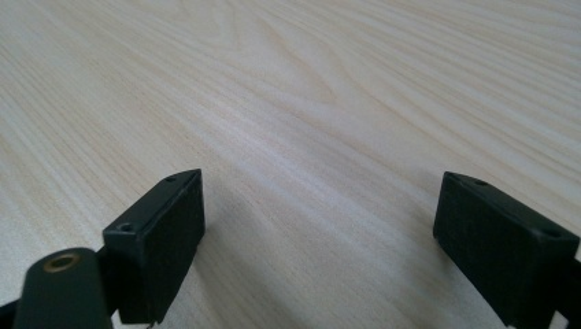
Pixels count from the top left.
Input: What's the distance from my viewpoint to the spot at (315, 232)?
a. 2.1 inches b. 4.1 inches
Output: b. 4.1 inches
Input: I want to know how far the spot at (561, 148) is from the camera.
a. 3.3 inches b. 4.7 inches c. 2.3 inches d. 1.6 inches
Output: b. 4.7 inches
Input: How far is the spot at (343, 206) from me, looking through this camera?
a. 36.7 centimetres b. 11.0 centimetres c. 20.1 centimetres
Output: b. 11.0 centimetres
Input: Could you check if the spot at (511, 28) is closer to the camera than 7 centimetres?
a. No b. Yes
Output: a. No
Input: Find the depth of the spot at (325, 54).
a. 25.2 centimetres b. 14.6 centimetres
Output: b. 14.6 centimetres
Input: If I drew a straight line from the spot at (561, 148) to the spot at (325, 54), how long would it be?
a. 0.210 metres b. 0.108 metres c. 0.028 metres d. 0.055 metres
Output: b. 0.108 metres
